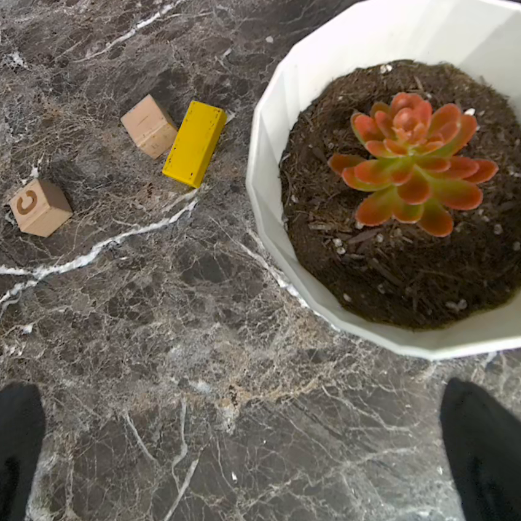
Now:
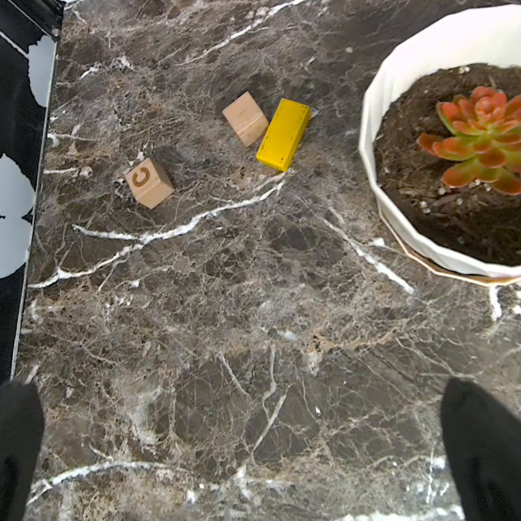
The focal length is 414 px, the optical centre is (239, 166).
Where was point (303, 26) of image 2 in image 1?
[218, 12]
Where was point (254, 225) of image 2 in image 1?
[163, 254]
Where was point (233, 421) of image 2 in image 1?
[139, 494]
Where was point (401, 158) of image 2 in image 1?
[311, 183]
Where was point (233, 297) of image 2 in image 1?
[139, 342]
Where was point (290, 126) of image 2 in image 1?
[200, 134]
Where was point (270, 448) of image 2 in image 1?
out of view
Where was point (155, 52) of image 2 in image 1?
[51, 46]
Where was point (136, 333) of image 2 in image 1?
hidden
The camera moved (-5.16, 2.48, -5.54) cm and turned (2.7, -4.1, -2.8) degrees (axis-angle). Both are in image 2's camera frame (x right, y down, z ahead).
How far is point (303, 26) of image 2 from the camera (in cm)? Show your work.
Match in image 1: (218, 12)
Lens distortion: small, but non-square pixels can throw off triangulation
Depth by eye ~ 41.9 cm
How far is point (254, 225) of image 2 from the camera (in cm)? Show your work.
Match in image 1: (163, 254)
Lens distortion: small, but non-square pixels can throw off triangulation
Depth by eye ~ 36.6 cm
